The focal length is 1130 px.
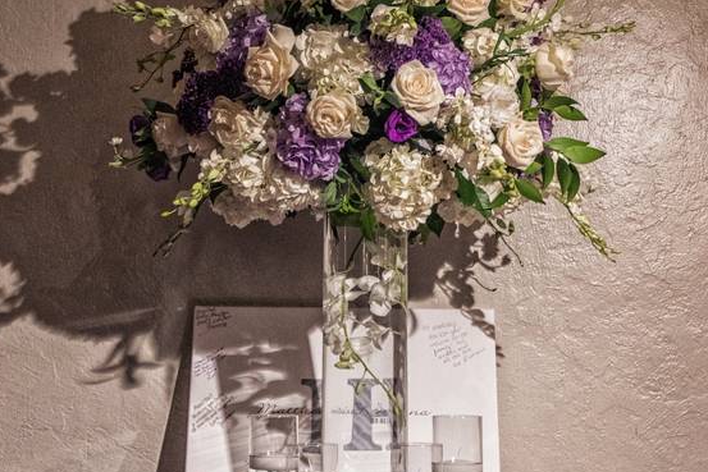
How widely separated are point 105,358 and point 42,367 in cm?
11

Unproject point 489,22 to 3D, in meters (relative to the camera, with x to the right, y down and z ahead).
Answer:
(0.18, -0.29, 1.51)

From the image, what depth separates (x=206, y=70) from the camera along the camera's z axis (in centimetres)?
156

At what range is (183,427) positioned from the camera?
1.91 metres

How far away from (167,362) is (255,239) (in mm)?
254

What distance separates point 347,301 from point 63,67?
75cm

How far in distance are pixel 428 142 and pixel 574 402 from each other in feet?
2.18

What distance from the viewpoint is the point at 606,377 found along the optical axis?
6.34 ft

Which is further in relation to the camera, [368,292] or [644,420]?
[644,420]

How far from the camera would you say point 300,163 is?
1440mm

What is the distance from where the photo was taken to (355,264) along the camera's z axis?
160cm

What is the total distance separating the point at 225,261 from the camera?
1.94 meters

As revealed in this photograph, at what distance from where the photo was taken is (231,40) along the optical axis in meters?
1.52

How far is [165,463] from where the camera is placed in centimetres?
191

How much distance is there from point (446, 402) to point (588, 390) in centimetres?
27

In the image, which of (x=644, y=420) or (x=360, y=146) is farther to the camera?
(x=644, y=420)

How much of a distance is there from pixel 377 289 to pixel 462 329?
36 centimetres

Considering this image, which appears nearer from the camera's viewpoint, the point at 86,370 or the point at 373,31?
the point at 373,31

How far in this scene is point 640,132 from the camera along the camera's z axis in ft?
6.45

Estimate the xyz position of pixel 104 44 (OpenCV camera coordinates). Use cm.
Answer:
(-44, -33, 197)

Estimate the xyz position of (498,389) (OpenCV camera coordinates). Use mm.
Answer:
(247, 262, 1932)
